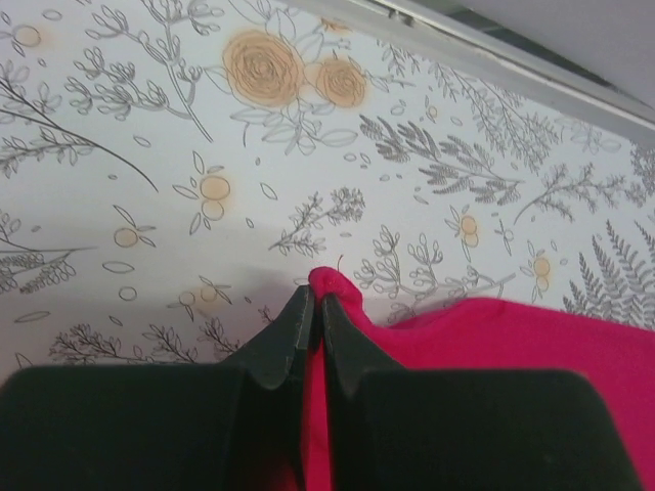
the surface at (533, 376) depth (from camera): 1.3 inches
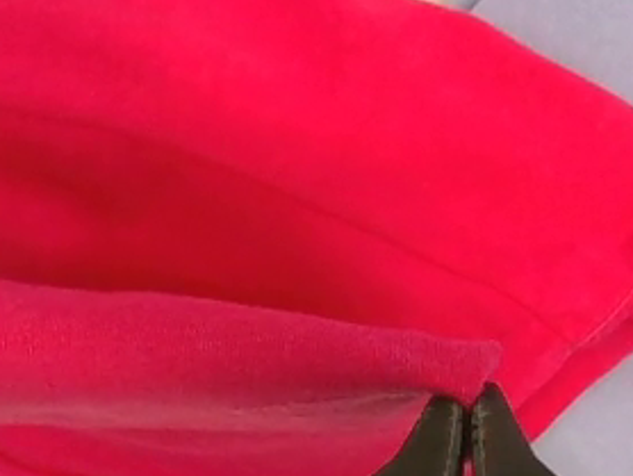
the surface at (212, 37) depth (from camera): 10.7 inches
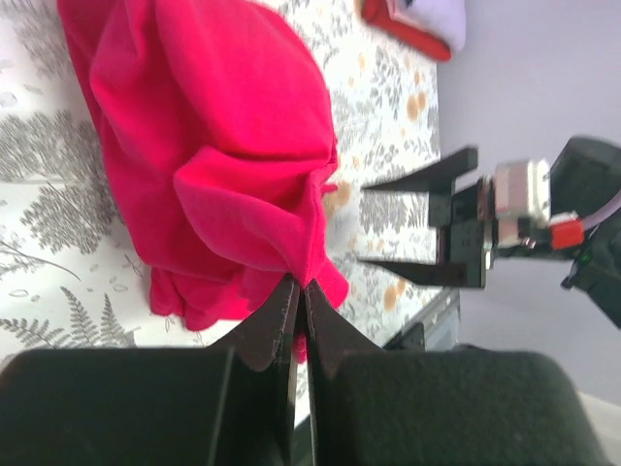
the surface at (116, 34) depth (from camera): 7.9 inches
